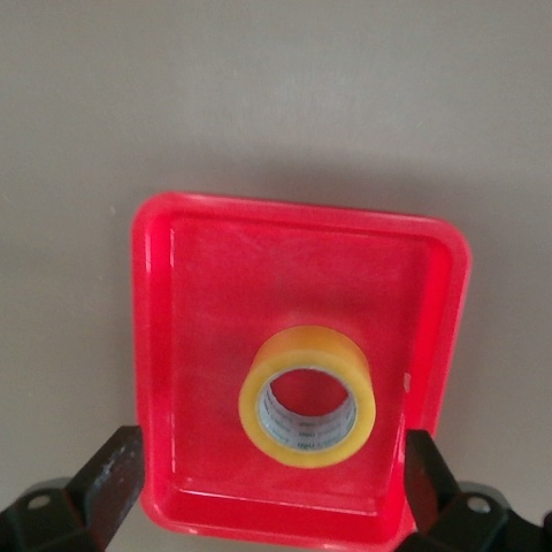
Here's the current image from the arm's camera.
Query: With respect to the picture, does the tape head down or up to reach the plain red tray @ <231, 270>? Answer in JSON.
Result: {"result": "up"}
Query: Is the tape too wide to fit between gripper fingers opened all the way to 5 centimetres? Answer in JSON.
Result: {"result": true}
